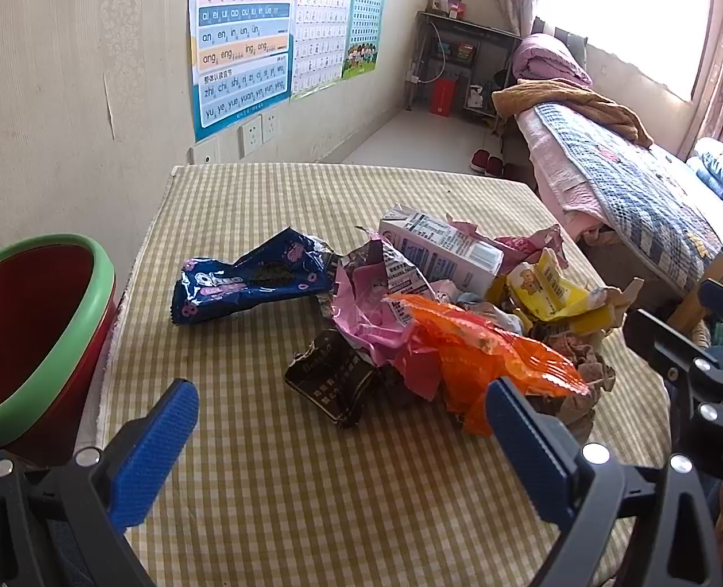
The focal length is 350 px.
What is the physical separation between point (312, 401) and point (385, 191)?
314mm

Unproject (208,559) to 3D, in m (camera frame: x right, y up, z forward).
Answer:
(-0.086, -0.157, 0.148)

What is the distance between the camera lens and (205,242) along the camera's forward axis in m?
0.332

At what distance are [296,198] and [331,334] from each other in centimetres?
23.7

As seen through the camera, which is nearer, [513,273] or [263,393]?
[263,393]

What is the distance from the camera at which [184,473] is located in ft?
0.600

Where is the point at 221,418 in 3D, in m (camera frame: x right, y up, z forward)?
(-0.093, -0.086, 0.216)

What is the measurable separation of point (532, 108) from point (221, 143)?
1236 mm

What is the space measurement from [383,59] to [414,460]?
184.2cm

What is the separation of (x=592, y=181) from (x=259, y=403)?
25.17 inches

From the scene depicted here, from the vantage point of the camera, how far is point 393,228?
0.306m

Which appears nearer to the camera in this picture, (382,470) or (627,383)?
(382,470)

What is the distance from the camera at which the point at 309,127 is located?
1100mm

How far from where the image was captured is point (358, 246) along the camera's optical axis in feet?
1.179

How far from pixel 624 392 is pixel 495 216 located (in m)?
0.278

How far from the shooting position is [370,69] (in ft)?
4.586

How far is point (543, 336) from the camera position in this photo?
264mm

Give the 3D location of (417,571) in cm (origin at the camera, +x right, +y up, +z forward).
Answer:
(3.6, -16.7, 16.2)

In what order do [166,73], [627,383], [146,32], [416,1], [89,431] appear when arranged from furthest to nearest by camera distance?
1. [416,1]
2. [166,73]
3. [146,32]
4. [627,383]
5. [89,431]

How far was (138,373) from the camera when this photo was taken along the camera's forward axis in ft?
0.735

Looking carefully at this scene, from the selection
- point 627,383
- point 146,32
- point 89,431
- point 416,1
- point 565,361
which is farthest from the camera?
point 416,1

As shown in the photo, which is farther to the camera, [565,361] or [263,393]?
[263,393]

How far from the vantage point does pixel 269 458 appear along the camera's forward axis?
0.204 metres
